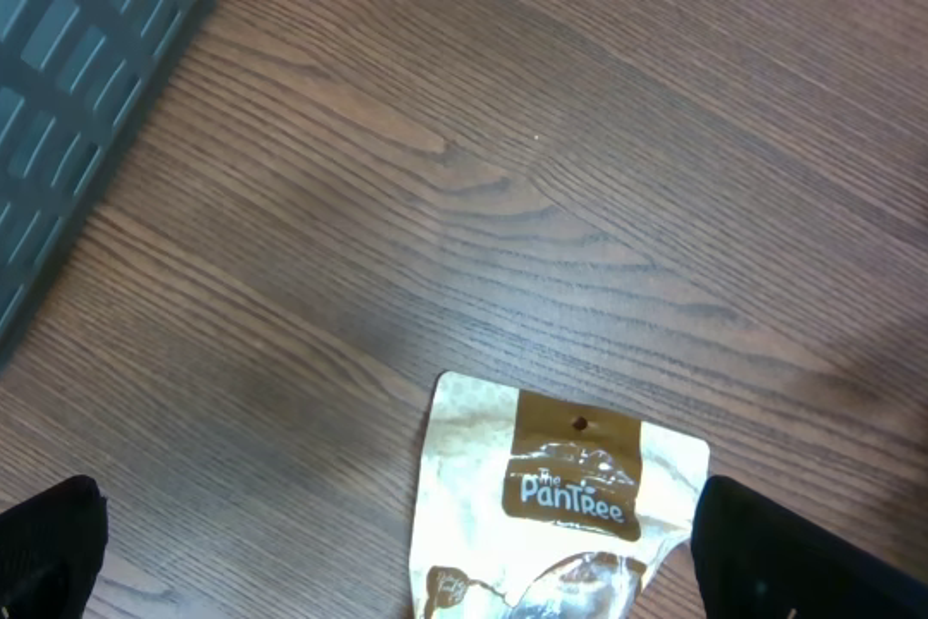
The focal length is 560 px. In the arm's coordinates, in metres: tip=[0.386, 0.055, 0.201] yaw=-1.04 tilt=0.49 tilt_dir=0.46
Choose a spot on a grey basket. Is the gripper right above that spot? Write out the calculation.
Grey basket: pixel (0, 88)
Spot straight below the gripper: (372, 385)
Offset right in the image ≈ -0.118 m
Offset up in the image ≈ 0.104 m
Image right, in the arm's axes = (cos(yaw), sin(yaw)) = (cos(-1.04), sin(-1.04)) = (0.506, -0.862)
Image up, in the arm's axes = (-sin(yaw), cos(yaw)) = (0.862, 0.506)
Move = offset right × image right + offset up × image up = -0.118 × (0.506, -0.862) + 0.104 × (0.862, 0.506) = (0.030, 0.154) m
Target = tip + move = (0.386, 0.055) + (0.030, 0.154) = (0.416, 0.209) m
Distance to move = √(0.030² + 0.154²) = 0.157 m
Lined up (within 0.02 m)? 0.157 ≥ 0.02, so no
